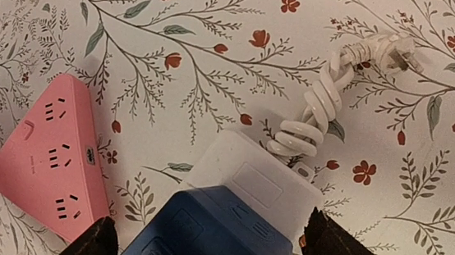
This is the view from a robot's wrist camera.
Working up from the photo's lower edge, would the plug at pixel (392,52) be met later than the white power strip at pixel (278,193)? -> Yes
Reading the objects left to right like words in a sentence, does the white power strip come after or before the plug? -> Before
If you stuck a marker halfway between the plug and the white power strip, which side of the marker would the plug be on, right or left? -> Right
Reading the photo row by row from the bottom, which of the white power strip or the plug would you reach first? -> The white power strip
